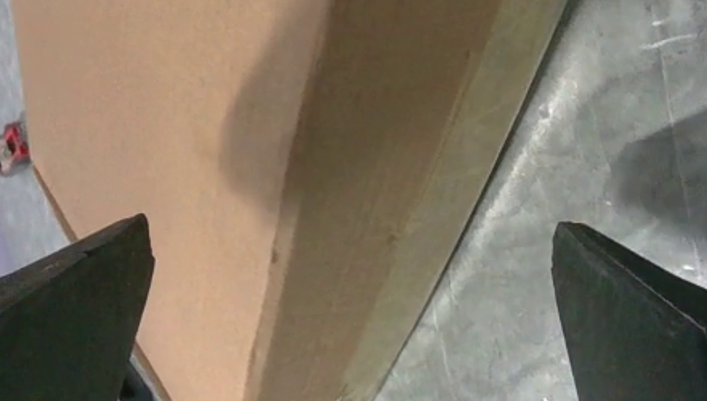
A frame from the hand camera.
I'd like the distance from the camera to the express box at pixel (218, 8). (Unit: centimeters) Number only.

13.9

Is the surface at (444, 138) at less than 9 cm from the camera?

No

In this picture, how far from the camera is the surface at (199, 368)? (Unit: centimeters) Number only.

22.4

